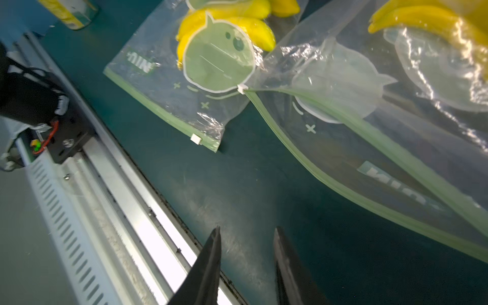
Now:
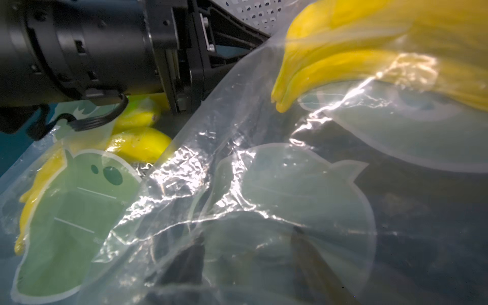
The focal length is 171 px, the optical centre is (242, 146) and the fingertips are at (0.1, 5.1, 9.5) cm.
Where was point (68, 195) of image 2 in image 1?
[205, 45]
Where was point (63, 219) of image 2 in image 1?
[205, 58]
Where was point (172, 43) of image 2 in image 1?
out of view
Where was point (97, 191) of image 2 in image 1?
[223, 49]
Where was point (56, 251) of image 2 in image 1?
[207, 72]
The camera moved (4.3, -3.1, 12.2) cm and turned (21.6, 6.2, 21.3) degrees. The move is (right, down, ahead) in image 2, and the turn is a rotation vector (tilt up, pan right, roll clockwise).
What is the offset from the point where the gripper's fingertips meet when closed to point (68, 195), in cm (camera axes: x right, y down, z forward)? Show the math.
In image 1: (205, 45)
Lens distortion: small
With the camera's turn undone = (205, 45) rotated by (-21.6, -6.2, -21.3) degrees = (170, 137)
Parallax in x = 170 - 68 = 102 px
Pixels from centre = 170 - 242 = -72 px
Depth = (focal length * move right - pixels from centre * move ahead) / parallax = (171 * 4.3 - (-72) * 12.2) / 102 = (735.3 - (-878.4)) / 102 = 1613.7 / 102 = 15.8 cm
Right of the camera: about -16.2 cm
Down from the camera: about 4.2 cm
Offset = (right, down, depth) - fingertips = (-16.2, 4.2, 15.8) - (0.1, 5.1, 9.5) = (-16.3, -0.9, 6.3) cm
Is that point where the fingertips would close? no
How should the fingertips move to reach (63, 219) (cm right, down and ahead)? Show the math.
In image 1: (205, 58)
Lens distortion: small
With the camera's turn undone = (205, 58) rotated by (-21.6, -6.2, -21.3) degrees = (173, 147)
Parallax in x = 173 - 63 = 110 px
Pixels from centre = 173 - 242 = -69 px
Depth = (focal length * move right - pixels from centre * move ahead) / parallax = (171 * 4.3 - (-69) * 12.2) / 110 = (735.3 - (-841.8)) / 110 = 1577.1 / 110 = 14.3 cm
Right of the camera: about -15.0 cm
Down from the camera: about 5.8 cm
Offset = (right, down, depth) - fingertips = (-15.0, 5.8, 14.3) - (0.1, 5.1, 9.5) = (-15.1, 0.7, 4.8) cm
Is that point where the fingertips would close? no
